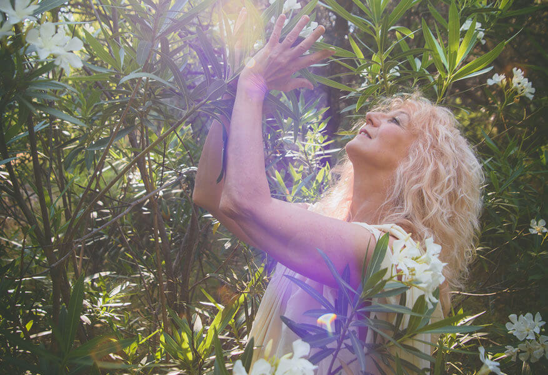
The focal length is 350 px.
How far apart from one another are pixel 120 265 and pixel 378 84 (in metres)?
1.59

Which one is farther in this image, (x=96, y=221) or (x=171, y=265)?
(x=96, y=221)

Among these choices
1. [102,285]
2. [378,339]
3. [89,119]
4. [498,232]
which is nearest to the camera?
[378,339]

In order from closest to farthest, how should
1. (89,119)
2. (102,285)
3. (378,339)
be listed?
(378,339), (89,119), (102,285)

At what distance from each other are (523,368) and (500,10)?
4.95 feet

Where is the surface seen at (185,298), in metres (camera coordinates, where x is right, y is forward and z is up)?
(-0.38, 1.49, -0.48)

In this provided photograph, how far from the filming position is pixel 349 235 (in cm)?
84

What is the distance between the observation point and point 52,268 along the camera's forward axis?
0.87m

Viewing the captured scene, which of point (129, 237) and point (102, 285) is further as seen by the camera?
point (129, 237)

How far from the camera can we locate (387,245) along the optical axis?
69cm

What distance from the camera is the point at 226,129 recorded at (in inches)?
33.4

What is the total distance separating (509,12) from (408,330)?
1.53 m

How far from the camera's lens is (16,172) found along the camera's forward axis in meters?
1.54

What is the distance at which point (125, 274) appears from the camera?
1826 mm

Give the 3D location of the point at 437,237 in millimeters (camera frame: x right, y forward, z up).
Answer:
(498, 1054, -154)

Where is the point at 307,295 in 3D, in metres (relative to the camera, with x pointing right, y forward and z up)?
(0.10, 0.98, -0.31)

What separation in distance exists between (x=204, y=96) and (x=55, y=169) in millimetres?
1323

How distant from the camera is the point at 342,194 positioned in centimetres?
145

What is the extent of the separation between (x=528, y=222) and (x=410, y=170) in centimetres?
101

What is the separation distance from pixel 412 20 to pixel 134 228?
6.98ft

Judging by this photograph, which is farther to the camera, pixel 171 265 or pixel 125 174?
pixel 125 174

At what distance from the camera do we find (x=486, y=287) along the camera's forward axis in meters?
1.67

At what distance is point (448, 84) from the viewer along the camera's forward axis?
1370 millimetres
